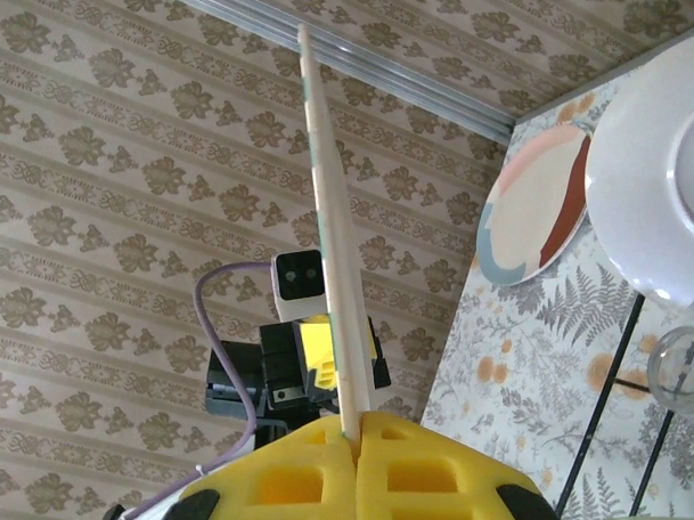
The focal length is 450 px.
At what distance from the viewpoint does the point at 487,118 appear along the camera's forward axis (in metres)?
0.870

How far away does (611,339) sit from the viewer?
0.457 meters

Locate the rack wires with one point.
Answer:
(617, 359)

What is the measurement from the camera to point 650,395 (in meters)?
0.397

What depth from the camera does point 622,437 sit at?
0.408m

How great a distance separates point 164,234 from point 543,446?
2.162 feet

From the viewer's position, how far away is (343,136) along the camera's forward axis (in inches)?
32.96

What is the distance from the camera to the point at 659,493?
1.182 feet

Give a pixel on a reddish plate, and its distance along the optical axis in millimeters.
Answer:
(536, 209), 658 millimeters

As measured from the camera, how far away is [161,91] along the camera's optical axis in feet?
2.532

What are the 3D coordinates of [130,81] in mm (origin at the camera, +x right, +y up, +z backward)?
(-371, 305, -762)

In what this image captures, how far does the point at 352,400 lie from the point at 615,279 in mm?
490

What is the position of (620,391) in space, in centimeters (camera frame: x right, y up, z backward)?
(26.8, -12.9, -42.7)

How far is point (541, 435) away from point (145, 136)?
75.4cm

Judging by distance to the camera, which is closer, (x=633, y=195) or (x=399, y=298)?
(x=633, y=195)

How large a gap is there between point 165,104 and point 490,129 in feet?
2.002

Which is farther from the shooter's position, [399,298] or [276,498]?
[399,298]

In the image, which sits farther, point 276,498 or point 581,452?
point 581,452

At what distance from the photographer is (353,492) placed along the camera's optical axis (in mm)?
62
